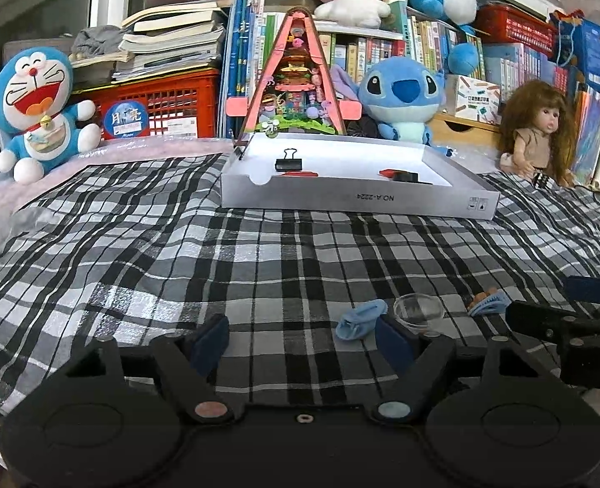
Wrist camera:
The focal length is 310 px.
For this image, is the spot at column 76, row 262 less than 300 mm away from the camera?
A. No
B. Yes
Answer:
B.
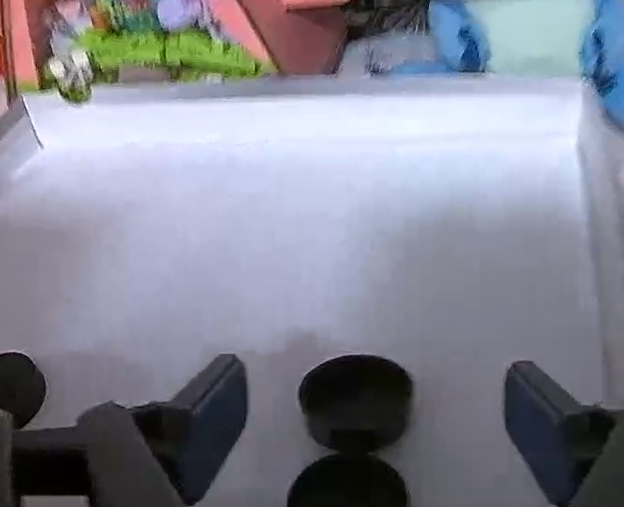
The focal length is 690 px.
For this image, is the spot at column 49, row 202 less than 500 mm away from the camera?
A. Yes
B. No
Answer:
A.
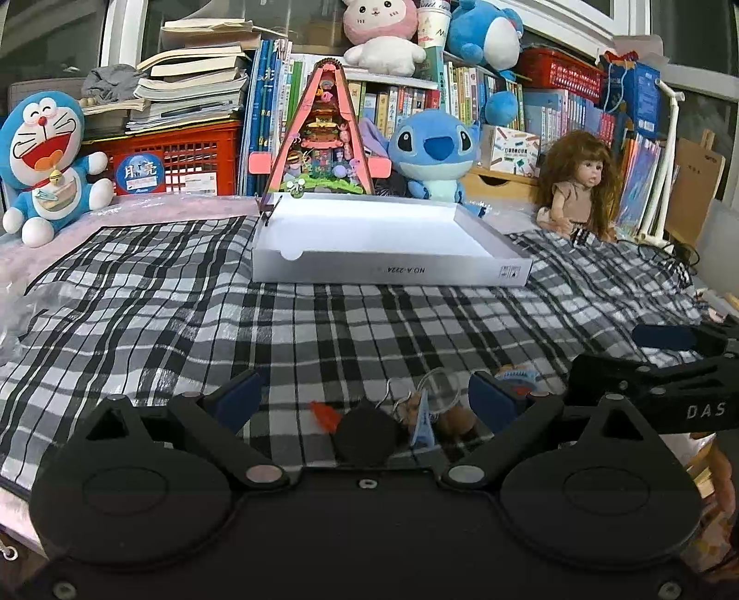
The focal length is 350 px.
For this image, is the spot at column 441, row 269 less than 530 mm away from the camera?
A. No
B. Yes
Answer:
B.
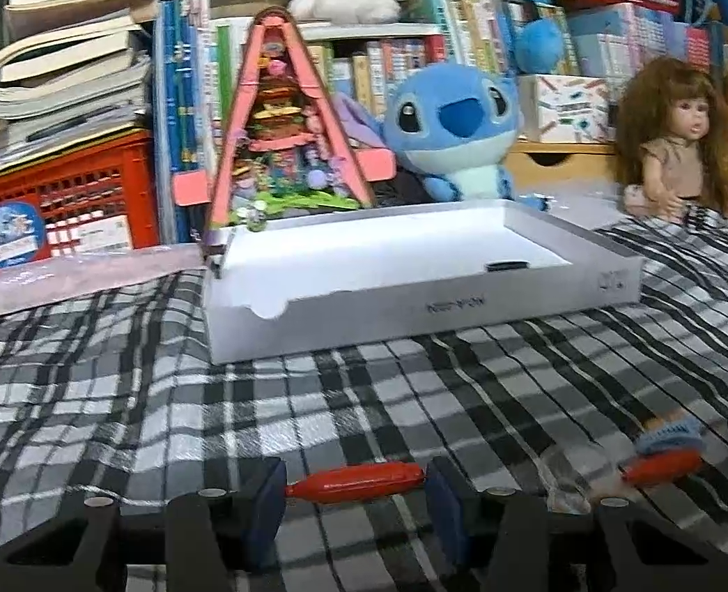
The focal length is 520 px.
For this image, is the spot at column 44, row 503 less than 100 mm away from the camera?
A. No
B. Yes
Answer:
A.
